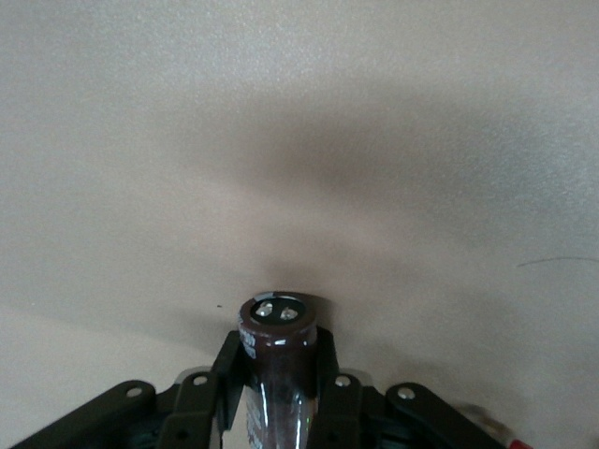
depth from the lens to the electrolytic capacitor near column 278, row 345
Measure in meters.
The depth of the electrolytic capacitor near column 278, row 345 is 0.128 m.

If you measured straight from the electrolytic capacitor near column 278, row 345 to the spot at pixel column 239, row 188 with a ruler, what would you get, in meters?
Straight-line distance, the electrolytic capacitor near column 278, row 345 to the spot at pixel column 239, row 188: 0.060 m.

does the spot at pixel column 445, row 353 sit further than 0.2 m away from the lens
nope

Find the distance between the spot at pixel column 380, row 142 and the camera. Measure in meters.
In camera coordinates, the spot at pixel column 380, row 142 has a depth of 0.129 m.

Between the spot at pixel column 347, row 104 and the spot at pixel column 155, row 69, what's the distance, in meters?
Measured point to point, the spot at pixel column 347, row 104 and the spot at pixel column 155, row 69 are 0.069 m apart.

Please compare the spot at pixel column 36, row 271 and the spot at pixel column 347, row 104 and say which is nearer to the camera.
Looking at the spot at pixel column 36, row 271 and the spot at pixel column 347, row 104, the camera sits closer to the spot at pixel column 347, row 104.

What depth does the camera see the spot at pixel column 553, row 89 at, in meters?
From the lens, the spot at pixel column 553, row 89 is about 0.118 m away.

